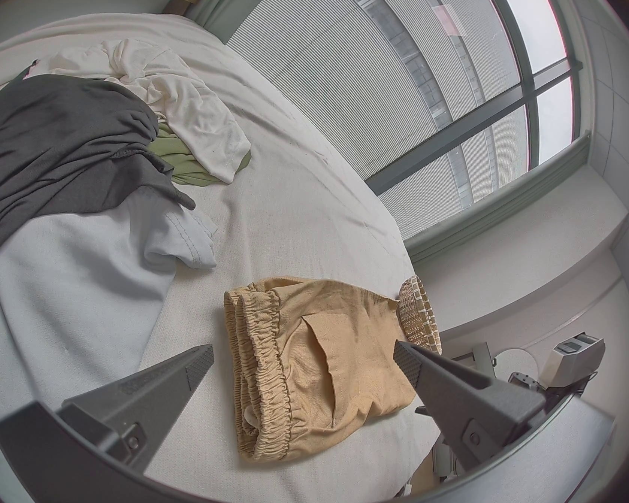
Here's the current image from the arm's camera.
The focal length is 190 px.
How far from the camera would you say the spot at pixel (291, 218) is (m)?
About 0.341 m
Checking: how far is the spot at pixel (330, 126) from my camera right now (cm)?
About 108.0 cm
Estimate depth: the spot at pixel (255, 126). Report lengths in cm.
About 38.8 cm
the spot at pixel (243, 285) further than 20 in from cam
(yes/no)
No
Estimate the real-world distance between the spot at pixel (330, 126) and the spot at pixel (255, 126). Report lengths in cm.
About 88.0 cm
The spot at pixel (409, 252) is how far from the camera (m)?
About 1.794 m
